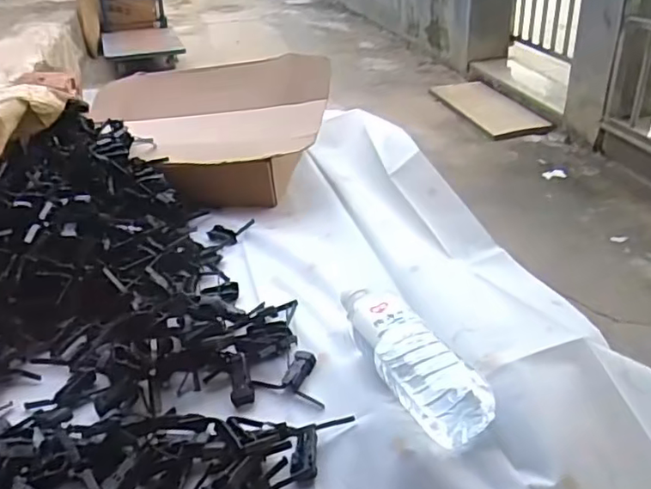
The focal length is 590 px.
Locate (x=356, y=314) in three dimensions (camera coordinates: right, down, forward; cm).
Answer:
(3.2, 6.9, 59.5)

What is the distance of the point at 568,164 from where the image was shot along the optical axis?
2.170 m

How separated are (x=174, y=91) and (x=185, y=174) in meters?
0.227

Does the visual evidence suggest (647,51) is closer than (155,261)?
No

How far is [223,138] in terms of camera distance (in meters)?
0.929

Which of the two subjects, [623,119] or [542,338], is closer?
[542,338]

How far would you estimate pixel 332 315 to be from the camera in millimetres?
672

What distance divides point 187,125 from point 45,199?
0.978ft

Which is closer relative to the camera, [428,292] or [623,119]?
[428,292]

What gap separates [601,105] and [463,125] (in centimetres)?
57.8

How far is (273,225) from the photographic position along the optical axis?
863mm

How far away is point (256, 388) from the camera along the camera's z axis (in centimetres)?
59.1

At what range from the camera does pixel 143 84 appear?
1.057 meters

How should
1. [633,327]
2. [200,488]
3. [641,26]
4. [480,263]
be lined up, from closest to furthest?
[200,488]
[480,263]
[633,327]
[641,26]

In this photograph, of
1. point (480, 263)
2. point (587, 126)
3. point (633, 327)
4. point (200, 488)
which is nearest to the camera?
point (200, 488)

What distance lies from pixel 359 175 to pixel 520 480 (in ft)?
1.918

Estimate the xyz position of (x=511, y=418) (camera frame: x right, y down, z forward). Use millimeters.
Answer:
(159, 147, 504)

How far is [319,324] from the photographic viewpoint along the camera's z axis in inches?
26.13

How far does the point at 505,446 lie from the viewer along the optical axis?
493 millimetres

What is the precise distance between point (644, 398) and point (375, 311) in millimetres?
252

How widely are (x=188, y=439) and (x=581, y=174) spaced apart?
198.4 centimetres

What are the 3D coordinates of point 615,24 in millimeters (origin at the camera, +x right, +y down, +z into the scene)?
(1041, -790, 2037)

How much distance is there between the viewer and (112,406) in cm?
57.6
